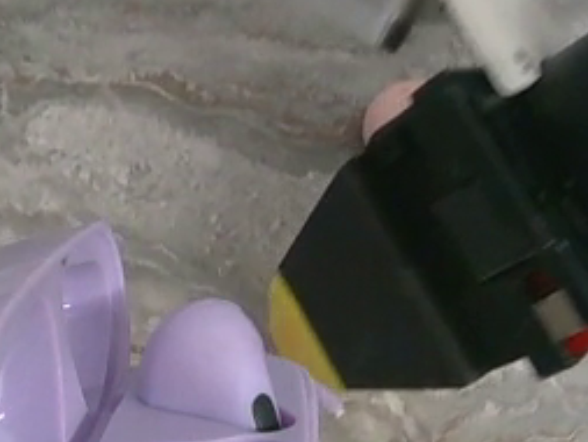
Query: Of the seated earbud located at x=203, y=366 and the lid, how many sit further left in the photo than the lid: none or one?
Result: none
Query: If a plate must go to the right of both the lid and the seated earbud located at x=203, y=366 in the image, which one must it go beside, the lid or the seated earbud located at x=203, y=366?
Result: the seated earbud
